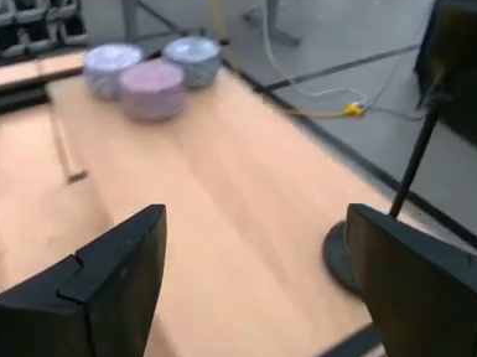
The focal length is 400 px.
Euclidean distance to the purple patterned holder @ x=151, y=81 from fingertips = 29.0 cm
